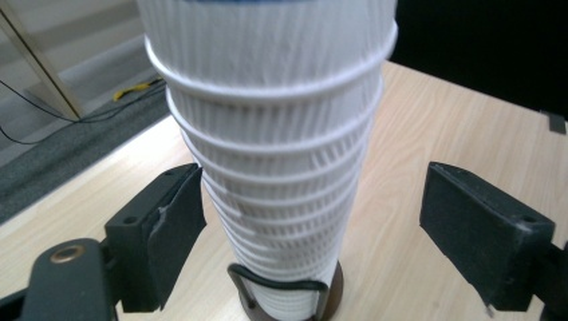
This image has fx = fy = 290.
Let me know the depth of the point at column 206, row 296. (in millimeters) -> 298 mm.
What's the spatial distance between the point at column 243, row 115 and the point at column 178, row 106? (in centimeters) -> 2.6 cm.
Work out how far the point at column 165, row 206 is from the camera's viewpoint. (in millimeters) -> 73 mm.
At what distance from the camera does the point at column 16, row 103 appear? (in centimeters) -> 124.1 cm.
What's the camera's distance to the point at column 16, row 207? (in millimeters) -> 1115 mm.
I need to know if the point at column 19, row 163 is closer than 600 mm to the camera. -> No.
